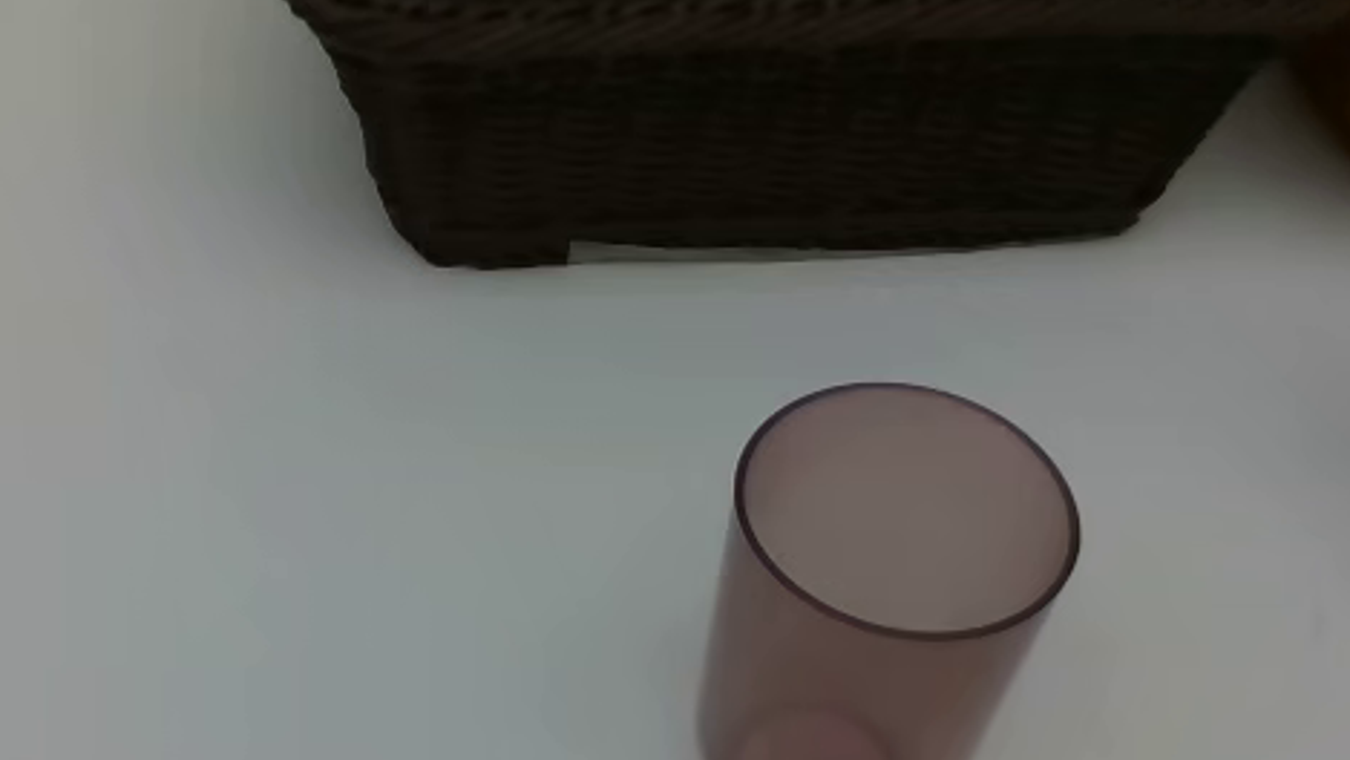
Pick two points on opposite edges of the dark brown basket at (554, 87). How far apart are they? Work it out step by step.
Physical size: about 24.6 cm
Edge pixels: (349, 99), (1227, 99)
Size in the image = 1227 - 349 = 878 px
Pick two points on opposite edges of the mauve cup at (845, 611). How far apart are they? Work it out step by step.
Physical size: about 6.3 cm
Edge pixels: (720, 592), (1030, 640)
Size in the image = sqrt((1030 - 720)^2 + (640 - 592)^2) = 314 px
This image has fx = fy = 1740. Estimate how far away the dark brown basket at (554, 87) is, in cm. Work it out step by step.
Distance from the camera = focal length * physical size / size in the image = 1740 * 24.6 / 878 = 48.8 cm
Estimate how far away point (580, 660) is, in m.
0.442
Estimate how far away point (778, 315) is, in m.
0.525
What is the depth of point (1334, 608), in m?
0.461
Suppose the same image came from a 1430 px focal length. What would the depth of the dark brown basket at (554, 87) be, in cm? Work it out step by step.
Distance from the camera = focal length * physical size / size in the image = 1430 * 24.6 / 878 = 40.1 cm
